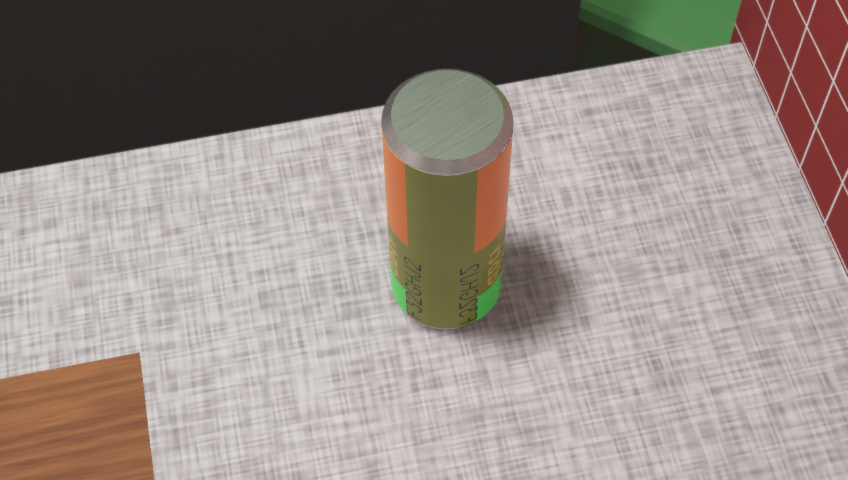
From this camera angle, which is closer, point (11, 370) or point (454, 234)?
point (454, 234)

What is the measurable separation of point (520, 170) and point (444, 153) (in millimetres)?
165

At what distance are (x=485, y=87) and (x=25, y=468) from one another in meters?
0.266

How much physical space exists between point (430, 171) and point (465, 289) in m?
0.093

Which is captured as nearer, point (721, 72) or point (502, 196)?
point (502, 196)

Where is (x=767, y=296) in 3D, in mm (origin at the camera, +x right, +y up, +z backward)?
(164, -27, -643)

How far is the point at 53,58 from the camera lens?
41.41 inches

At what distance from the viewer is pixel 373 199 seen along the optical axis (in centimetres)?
67.6

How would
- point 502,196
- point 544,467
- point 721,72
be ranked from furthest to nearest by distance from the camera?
1. point 721,72
2. point 544,467
3. point 502,196

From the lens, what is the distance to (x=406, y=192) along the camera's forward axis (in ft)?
1.789

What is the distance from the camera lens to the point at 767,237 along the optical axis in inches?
26.02

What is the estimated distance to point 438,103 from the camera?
0.538m

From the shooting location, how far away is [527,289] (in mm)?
646

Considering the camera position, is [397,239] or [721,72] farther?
[721,72]

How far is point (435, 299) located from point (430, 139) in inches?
4.07

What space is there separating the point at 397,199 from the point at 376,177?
0.128m

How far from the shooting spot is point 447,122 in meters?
0.533

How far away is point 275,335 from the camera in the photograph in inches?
24.98

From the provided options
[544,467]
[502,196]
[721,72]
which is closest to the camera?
[502,196]

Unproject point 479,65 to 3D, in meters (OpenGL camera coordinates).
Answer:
(0.048, 0.152, -1.172)

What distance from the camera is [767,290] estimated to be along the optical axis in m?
0.645

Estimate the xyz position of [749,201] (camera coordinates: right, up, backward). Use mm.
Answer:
(163, 19, -672)
